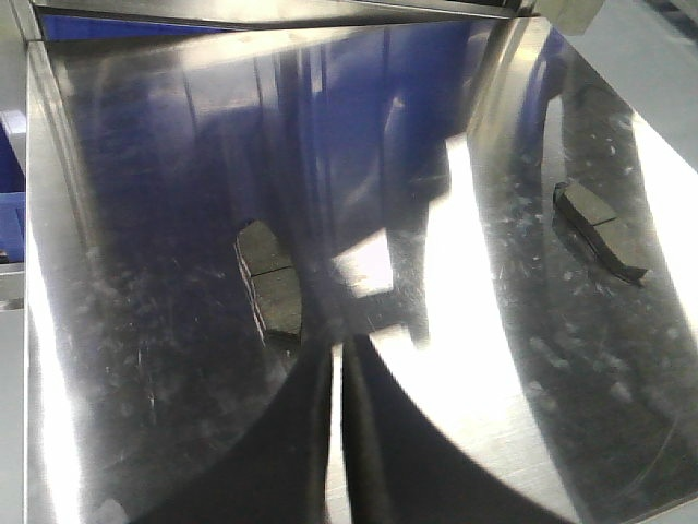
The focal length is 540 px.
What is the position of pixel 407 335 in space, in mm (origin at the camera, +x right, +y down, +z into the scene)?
(51, 69, 382)

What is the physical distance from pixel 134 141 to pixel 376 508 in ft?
1.50

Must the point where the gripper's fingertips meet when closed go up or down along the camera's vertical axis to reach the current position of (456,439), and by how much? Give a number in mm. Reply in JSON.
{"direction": "down", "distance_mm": 97}

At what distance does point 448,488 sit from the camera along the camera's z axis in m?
0.06

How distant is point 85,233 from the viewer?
40.0cm

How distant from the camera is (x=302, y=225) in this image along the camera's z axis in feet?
1.42

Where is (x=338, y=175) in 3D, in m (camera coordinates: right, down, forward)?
(0.003, -0.056, 0.476)

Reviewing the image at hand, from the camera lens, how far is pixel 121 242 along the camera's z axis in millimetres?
399

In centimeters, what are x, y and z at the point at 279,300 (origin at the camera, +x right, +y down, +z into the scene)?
(-3.9, 4.3, 37.1)

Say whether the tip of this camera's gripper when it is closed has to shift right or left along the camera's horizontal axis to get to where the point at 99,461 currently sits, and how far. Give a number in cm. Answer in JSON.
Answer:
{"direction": "left", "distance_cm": 13.2}

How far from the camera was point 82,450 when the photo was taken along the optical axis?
0.31 metres

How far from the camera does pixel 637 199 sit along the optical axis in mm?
510

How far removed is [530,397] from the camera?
0.36m

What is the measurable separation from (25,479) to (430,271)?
293mm

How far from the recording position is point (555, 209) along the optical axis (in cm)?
48.4

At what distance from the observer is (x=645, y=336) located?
0.41 m

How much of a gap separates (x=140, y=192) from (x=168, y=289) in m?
0.10

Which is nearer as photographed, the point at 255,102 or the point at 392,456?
the point at 392,456

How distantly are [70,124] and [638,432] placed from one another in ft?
1.64

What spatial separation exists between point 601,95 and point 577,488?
17.67 inches

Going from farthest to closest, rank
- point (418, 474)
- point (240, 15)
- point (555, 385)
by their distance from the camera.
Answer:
point (240, 15) > point (555, 385) > point (418, 474)

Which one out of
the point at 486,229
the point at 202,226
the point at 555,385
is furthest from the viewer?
the point at 486,229

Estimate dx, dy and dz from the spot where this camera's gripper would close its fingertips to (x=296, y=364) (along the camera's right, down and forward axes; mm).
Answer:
(-26, 54, 236)

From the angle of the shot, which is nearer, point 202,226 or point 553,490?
point 553,490

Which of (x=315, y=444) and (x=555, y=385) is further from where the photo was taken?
(x=555, y=385)

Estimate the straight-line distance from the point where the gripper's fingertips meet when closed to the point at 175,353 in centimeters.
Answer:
25.6

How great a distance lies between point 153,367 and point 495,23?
0.58 metres
